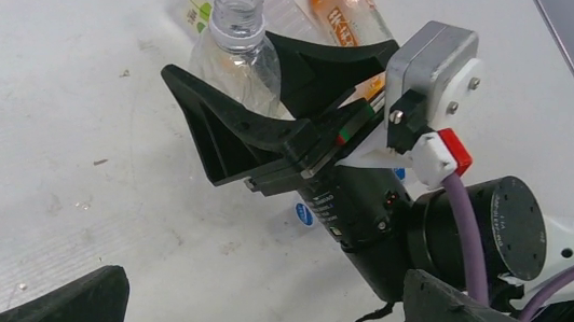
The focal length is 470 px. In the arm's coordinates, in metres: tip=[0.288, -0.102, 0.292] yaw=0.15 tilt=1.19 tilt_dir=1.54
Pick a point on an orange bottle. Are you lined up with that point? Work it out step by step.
Orange bottle: pixel (344, 9)
Spot straight below the gripper: (143, 321)
Gap right in the picture ≈ 0.176 m
Gap up in the picture ≈ 0.336 m
Picture right, in the arm's axes = (cos(yaw), sin(yaw)) = (cos(0.15), sin(0.15)) = (0.989, 0.149)
Picture up, in the arm's axes = (-sin(yaw), cos(yaw)) = (-0.149, 0.989)
Move = gap right × picture right + gap up × picture up = 0.176 × (0.989, 0.149) + 0.336 × (-0.149, 0.989) = (0.124, 0.359) m
New position = tip + move = (0.288, -0.102) + (0.124, 0.359) = (0.412, 0.257) m
Distance to move = √(0.124² + 0.359²) = 0.380 m
Lined up (within 0.02 m)? 0.380 ≥ 0.02, so no
